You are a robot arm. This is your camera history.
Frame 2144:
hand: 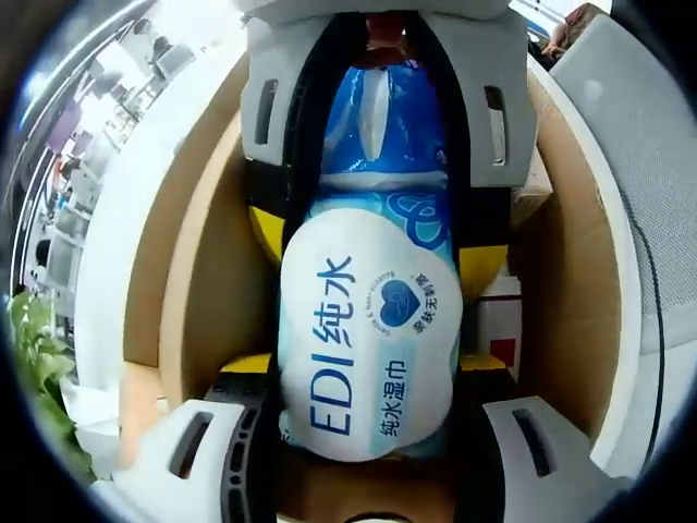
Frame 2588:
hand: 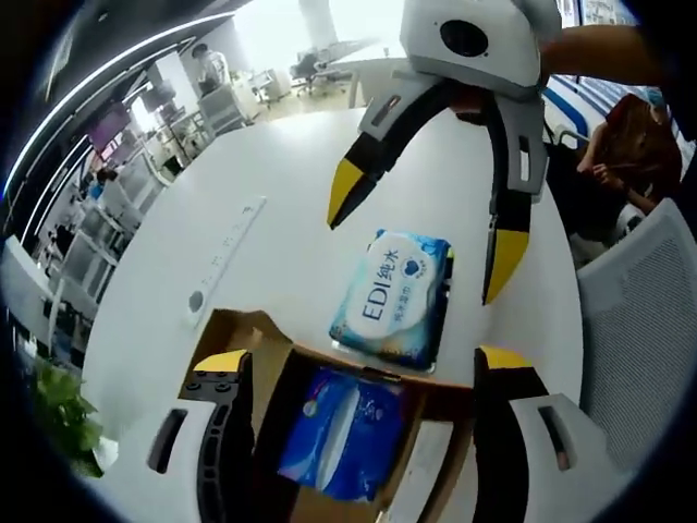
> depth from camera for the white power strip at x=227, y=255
36.7 centimetres
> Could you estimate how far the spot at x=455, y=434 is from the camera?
12.9 centimetres
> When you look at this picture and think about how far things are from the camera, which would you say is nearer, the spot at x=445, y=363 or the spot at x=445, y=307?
the spot at x=445, y=363
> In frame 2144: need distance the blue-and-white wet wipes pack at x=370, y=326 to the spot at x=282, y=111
8.5 centimetres
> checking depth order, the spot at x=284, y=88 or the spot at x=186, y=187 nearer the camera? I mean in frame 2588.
the spot at x=186, y=187
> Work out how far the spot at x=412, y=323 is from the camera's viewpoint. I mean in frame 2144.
8.1 centimetres
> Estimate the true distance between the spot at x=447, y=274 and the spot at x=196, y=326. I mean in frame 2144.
9.8 centimetres
